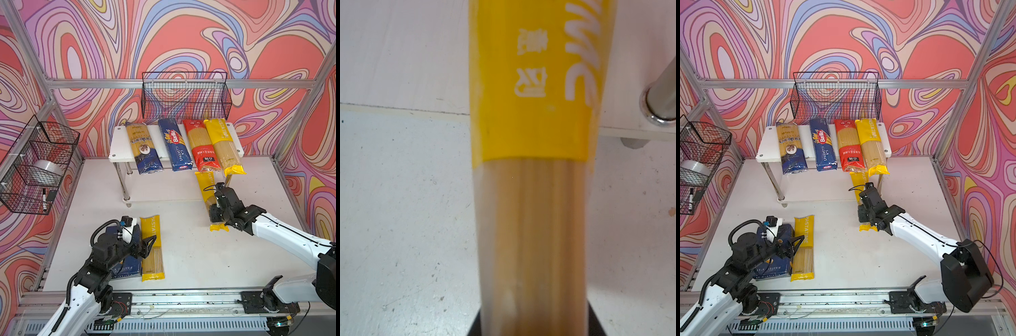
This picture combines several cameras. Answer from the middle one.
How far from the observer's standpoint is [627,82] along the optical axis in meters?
0.149

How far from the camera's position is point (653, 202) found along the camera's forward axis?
0.630 feet

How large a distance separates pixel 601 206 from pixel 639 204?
0.112ft

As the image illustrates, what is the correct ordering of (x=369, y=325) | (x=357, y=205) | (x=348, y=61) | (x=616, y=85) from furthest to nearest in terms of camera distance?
(x=357, y=205)
(x=369, y=325)
(x=348, y=61)
(x=616, y=85)

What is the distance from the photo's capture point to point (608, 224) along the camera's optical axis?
0.649 ft

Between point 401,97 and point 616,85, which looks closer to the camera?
point 616,85

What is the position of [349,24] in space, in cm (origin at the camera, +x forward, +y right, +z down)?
(20.8, -13.7, -11.8)

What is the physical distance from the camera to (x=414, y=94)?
0.183 m

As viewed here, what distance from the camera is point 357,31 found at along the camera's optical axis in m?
0.205

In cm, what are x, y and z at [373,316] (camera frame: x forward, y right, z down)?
(22.9, -12.0, 12.6)

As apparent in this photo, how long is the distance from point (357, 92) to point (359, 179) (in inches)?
3.84

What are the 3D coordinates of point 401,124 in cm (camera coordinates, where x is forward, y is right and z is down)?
(25.7, -11.2, -4.5)

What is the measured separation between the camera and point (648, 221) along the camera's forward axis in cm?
19.1

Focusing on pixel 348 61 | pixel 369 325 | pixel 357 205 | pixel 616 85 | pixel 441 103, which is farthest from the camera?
pixel 357 205

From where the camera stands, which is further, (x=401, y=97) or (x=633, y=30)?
(x=401, y=97)

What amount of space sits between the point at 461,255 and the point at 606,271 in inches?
5.16

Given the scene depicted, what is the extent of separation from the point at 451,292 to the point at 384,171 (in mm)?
131

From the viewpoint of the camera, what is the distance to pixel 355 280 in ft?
0.782

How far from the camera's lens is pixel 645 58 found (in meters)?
0.148

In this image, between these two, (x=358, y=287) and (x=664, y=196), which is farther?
(x=358, y=287)

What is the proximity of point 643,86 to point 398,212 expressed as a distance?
241 mm

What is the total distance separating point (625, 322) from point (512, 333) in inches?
7.12

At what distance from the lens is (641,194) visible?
0.195 metres
